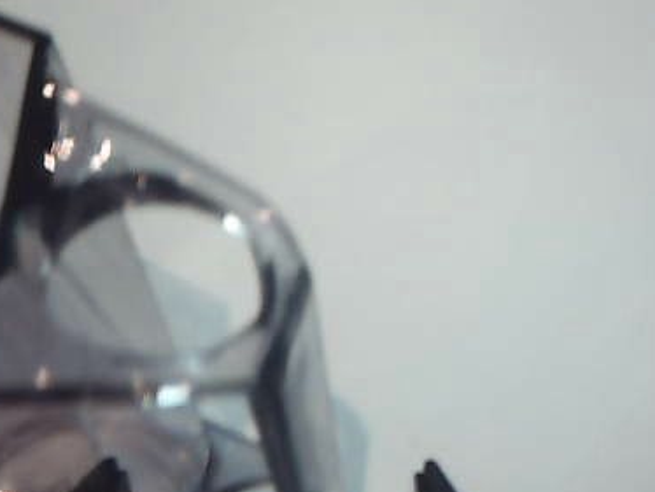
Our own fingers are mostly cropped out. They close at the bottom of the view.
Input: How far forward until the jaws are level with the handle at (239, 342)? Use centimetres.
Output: 7.9 cm
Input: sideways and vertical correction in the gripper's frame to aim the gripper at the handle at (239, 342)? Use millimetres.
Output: 19 mm to the left, 51 mm down
